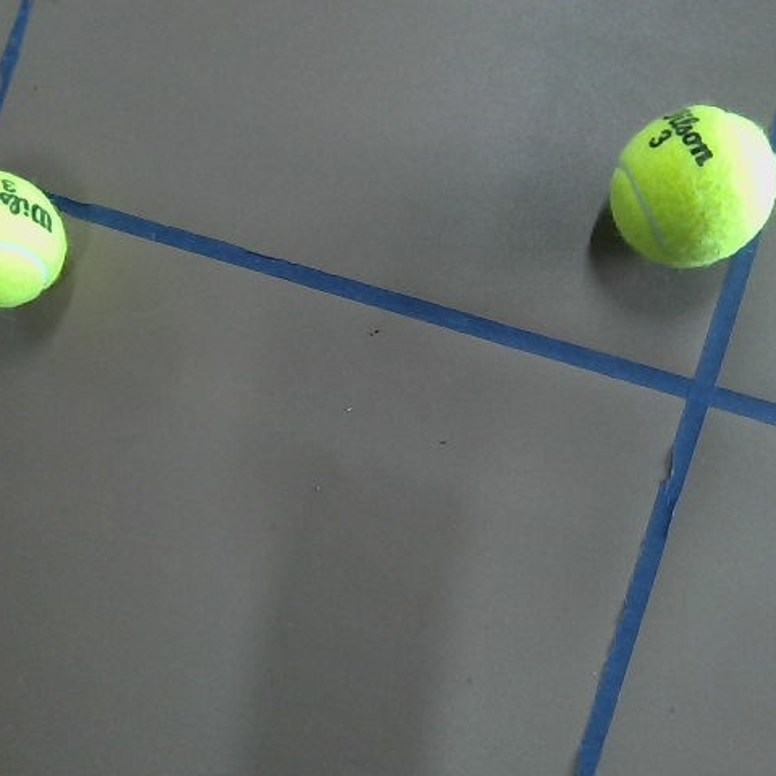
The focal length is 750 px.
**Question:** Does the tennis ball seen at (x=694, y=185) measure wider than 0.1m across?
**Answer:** No

